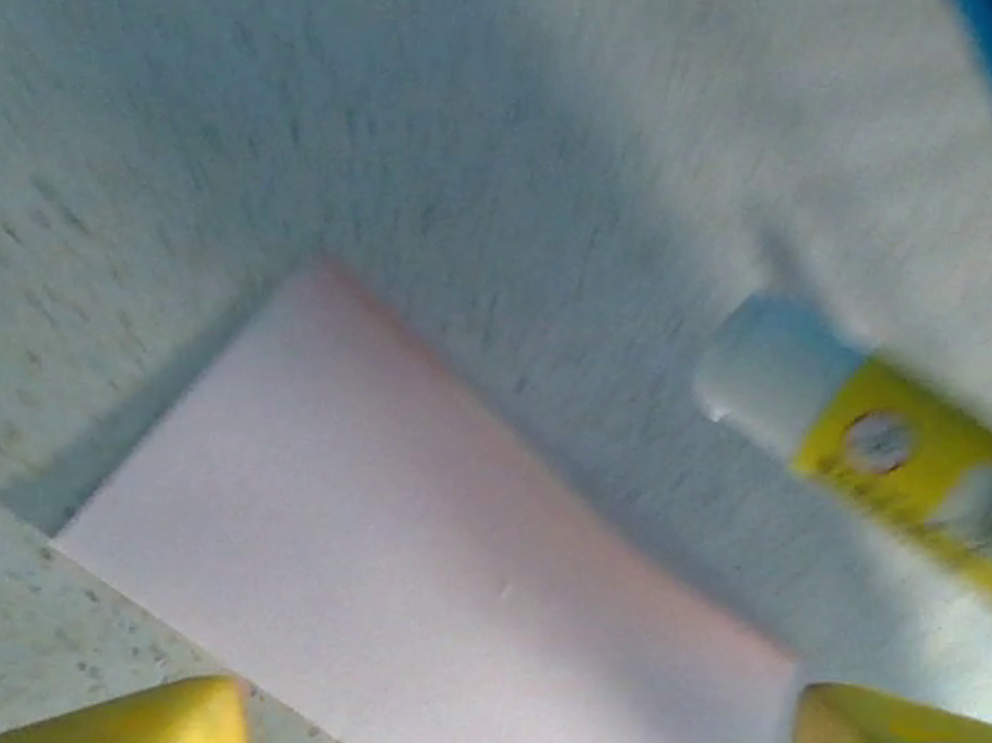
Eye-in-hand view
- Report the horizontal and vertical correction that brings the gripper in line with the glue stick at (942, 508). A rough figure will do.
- Right: 0.07 m, up: 0.00 m
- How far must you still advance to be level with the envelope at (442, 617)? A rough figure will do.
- 0.12 m
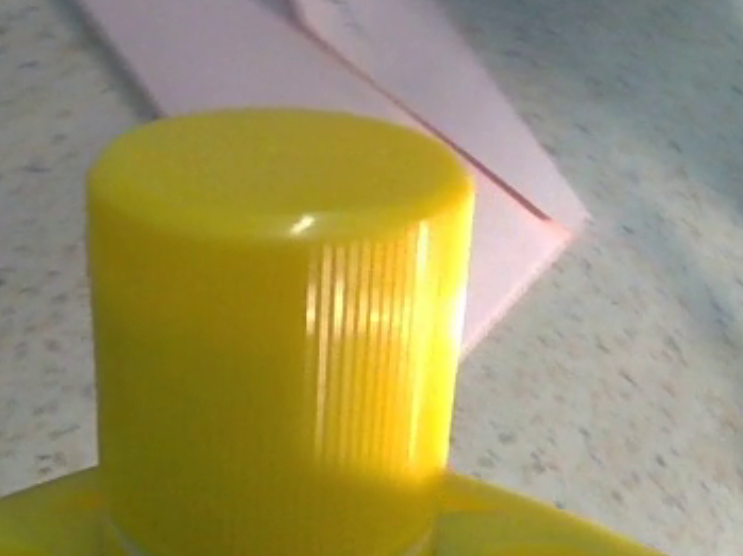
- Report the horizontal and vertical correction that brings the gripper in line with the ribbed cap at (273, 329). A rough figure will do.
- Right: 0.00 m, up: 0.05 m
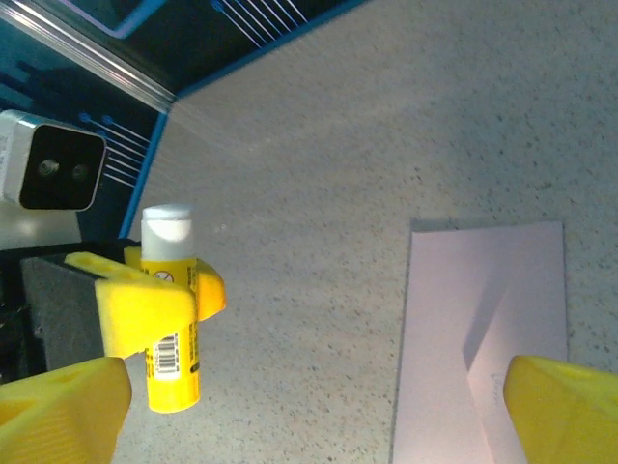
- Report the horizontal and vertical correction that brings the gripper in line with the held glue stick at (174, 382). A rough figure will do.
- Left: 0.06 m, down: 0.07 m
